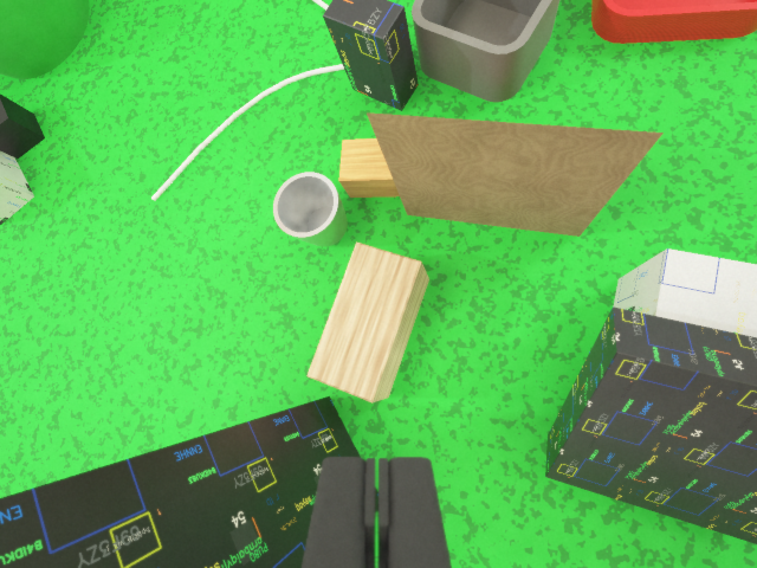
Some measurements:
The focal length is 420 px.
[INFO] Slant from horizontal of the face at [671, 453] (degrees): 51 deg
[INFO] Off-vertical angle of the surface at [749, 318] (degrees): 90 deg
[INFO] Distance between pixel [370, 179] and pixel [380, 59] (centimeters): 9 cm
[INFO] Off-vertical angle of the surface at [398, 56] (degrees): 0 deg
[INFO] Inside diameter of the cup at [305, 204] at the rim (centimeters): 5 cm
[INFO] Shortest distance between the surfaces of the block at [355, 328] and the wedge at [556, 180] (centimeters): 5 cm
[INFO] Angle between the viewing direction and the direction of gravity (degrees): 17 deg
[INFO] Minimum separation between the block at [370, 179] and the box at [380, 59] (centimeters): 5 cm
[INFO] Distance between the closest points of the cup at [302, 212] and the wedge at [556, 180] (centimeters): 5 cm
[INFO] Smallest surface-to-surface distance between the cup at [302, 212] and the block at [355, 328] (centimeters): 3 cm
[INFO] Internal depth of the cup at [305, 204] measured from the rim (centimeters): 5 cm
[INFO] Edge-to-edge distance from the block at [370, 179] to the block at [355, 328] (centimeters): 6 cm
